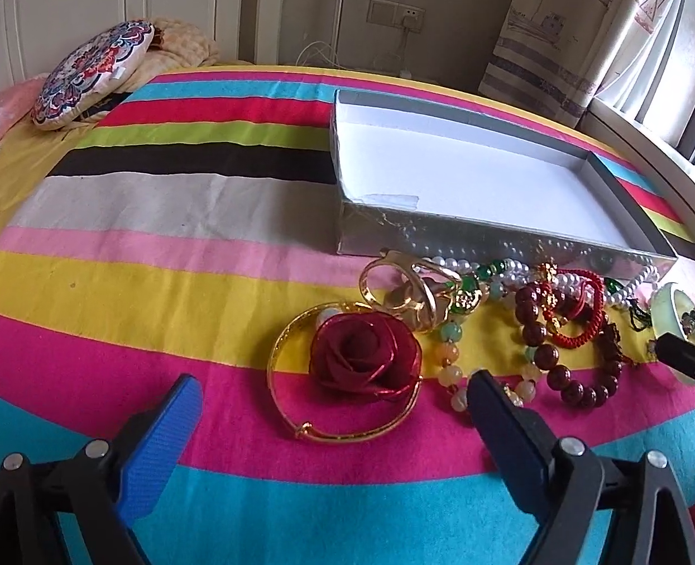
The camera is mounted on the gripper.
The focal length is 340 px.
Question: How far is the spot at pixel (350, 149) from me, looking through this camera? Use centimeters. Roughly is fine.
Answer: 25

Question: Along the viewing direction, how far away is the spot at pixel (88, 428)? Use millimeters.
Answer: 99

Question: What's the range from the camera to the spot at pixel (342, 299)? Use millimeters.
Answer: 159

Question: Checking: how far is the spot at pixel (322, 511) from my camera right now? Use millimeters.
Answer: 99

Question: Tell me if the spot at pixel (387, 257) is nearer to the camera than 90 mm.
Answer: no

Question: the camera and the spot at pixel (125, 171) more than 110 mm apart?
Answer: yes

